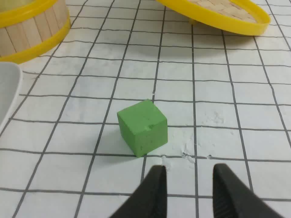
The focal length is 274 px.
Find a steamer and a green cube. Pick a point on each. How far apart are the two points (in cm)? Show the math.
Steamer: at (14, 33), depth ≈ 34.7 cm
Green cube: at (143, 127), depth ≈ 24.3 cm
Difference in the image plane ≈ 20.7 cm
Depth difference = 34.7 - 24.3 = 10.4 cm
Total distance = sqrt(difference in the image plane^2 + depth difference^2) = sqrt(20.7^2 + 10.4^2) = 23.2 cm
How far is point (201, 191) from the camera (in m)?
0.24
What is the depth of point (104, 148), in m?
0.27
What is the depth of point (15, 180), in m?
0.24
